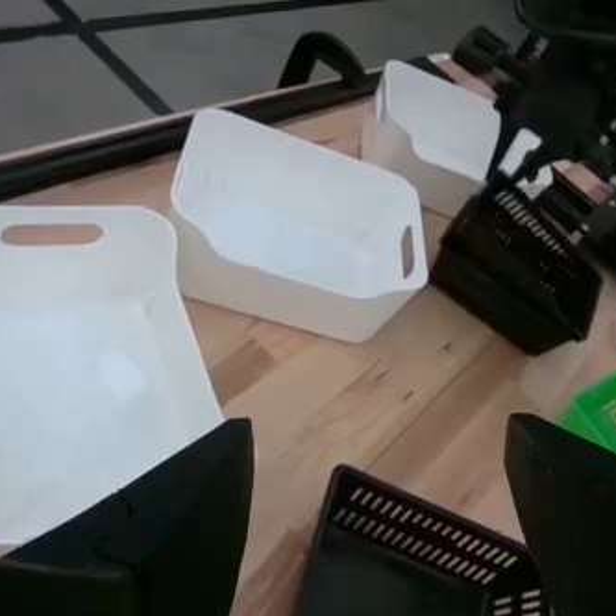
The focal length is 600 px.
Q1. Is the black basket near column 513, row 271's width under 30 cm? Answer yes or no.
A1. Yes.

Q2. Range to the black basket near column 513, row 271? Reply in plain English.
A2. 54.8 cm or so.

